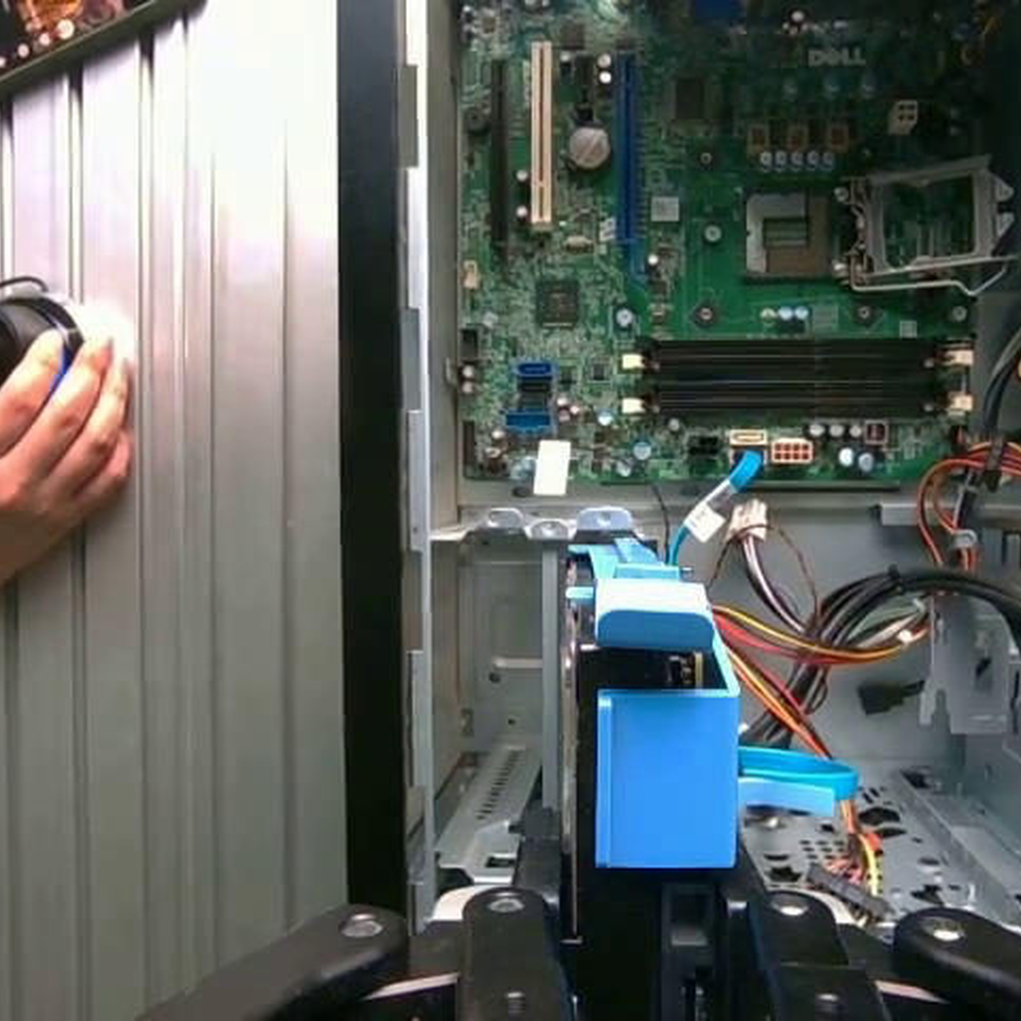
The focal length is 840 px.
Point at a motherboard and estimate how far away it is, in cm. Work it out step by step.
Location: (734, 222)
Opposite edges: (462, 243), (996, 243)
Span in the image = 996 - 462 = 534 px
True span ≈ 24.9 cm
Depth = focal length · true span / span in the image = 840 · 24.9 / 534 = 39.2 cm
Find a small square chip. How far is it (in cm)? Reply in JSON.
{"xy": [556, 296], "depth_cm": 41.1}
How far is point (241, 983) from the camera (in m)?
0.089
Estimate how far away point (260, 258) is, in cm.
44.4
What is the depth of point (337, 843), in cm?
45.1
